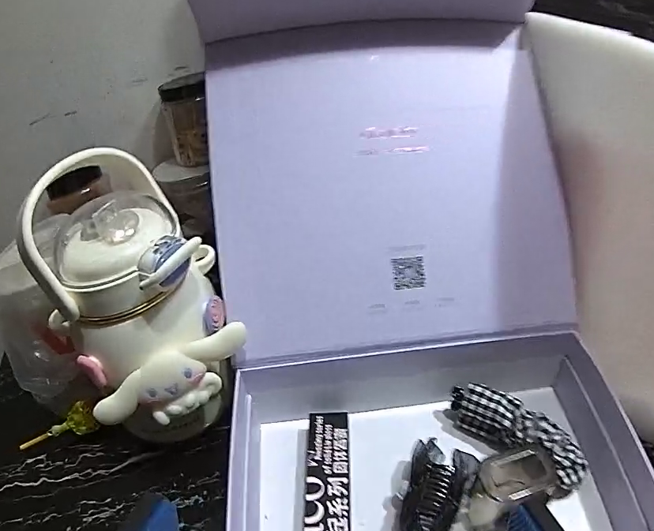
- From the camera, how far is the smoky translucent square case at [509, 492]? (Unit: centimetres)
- 21.2 centimeters
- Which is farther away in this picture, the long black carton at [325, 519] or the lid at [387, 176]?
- The lid
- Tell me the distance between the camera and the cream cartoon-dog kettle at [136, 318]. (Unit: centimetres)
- 24.6 centimeters
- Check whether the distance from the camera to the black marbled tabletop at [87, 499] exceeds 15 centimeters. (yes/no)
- Yes
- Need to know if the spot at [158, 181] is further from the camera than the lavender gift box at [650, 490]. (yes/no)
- Yes
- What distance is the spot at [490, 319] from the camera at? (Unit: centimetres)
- 28.7 centimeters
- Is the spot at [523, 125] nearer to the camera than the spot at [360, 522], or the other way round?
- The spot at [360, 522]
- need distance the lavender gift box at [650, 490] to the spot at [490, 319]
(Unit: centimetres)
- 14.1 centimeters
